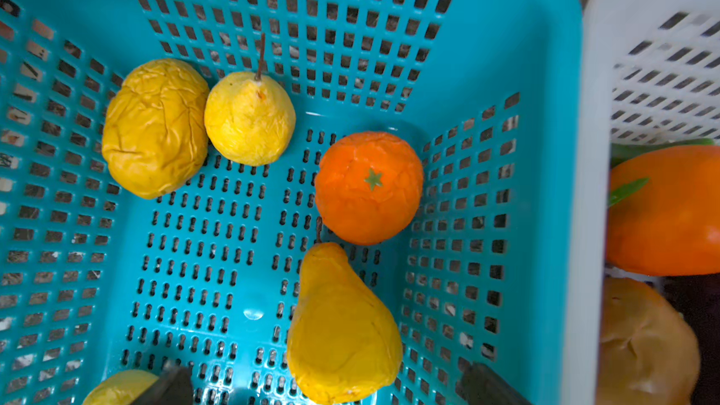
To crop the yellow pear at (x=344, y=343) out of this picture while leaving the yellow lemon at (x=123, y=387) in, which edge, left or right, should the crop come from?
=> Right
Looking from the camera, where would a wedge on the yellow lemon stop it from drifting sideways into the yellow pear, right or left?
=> Right
